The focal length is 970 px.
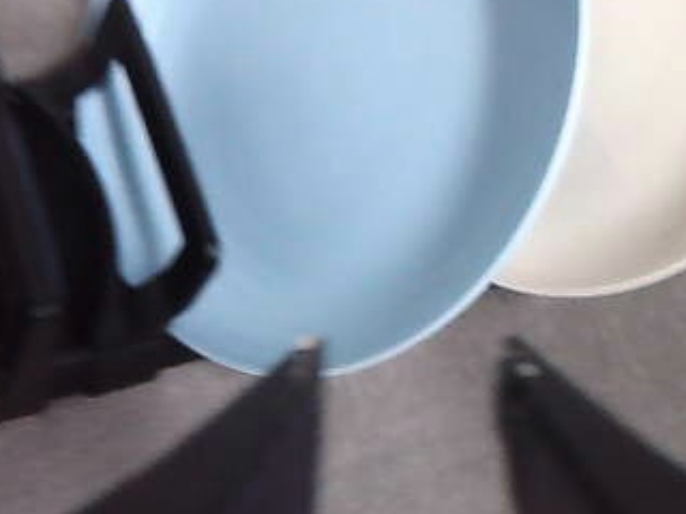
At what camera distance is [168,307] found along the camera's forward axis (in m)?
0.318

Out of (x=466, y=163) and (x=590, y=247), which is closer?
(x=466, y=163)

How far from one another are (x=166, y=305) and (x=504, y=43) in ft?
0.447

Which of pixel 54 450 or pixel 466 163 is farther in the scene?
pixel 54 450

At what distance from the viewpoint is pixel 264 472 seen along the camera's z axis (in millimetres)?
112

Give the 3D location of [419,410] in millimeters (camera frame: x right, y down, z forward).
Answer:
(30, 60, 387)

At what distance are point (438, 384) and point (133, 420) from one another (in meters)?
0.121

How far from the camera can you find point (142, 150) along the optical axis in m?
0.370

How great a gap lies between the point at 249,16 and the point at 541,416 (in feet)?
0.855

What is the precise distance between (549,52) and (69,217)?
17.4 cm

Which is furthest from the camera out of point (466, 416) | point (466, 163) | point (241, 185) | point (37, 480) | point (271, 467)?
point (466, 416)

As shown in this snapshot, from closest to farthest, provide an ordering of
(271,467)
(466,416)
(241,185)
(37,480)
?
(271,467) → (37,480) → (241,185) → (466,416)

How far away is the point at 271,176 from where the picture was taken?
0.347 meters

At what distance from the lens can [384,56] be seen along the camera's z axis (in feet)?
1.064

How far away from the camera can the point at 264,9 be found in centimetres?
35.3

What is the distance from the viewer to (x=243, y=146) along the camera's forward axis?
354mm

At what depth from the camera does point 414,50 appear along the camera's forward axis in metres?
0.318

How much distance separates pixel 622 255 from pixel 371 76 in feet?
0.388

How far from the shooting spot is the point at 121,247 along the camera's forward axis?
1.138 feet

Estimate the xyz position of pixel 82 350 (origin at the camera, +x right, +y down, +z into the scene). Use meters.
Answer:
(-0.084, 0.030, 0.327)

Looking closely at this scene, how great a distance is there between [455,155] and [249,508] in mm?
210

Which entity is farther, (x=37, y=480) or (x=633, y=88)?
(x=633, y=88)

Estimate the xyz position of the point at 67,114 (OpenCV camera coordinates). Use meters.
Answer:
(-0.100, -0.052, 0.361)
